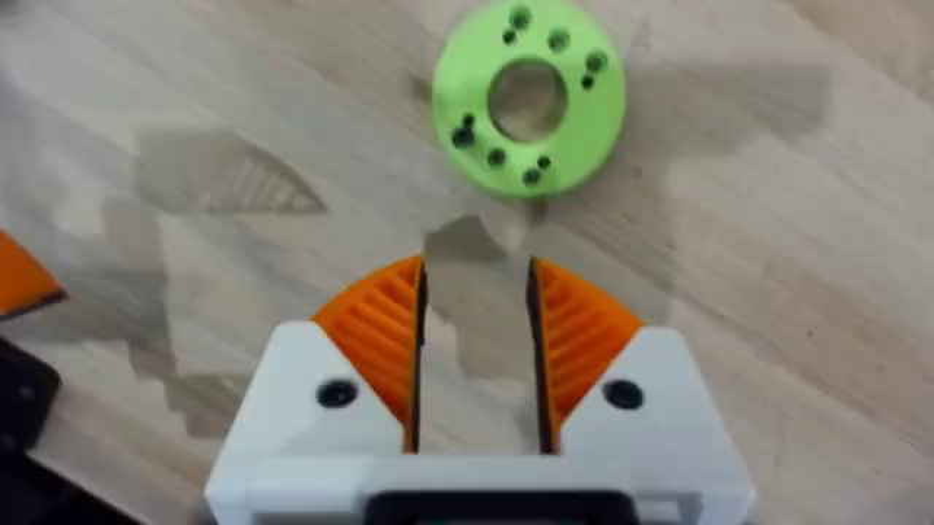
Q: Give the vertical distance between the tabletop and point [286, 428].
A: Around 19.1 cm
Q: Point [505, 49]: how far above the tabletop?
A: Around 2.0 cm
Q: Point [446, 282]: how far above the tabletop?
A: Around 0.0 cm
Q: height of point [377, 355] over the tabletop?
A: Around 15.9 cm
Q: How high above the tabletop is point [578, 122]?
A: Around 1.9 cm
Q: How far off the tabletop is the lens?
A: Around 27.6 cm
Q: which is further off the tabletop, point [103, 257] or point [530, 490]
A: Point [530, 490]
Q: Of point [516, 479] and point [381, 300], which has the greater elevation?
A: Point [516, 479]
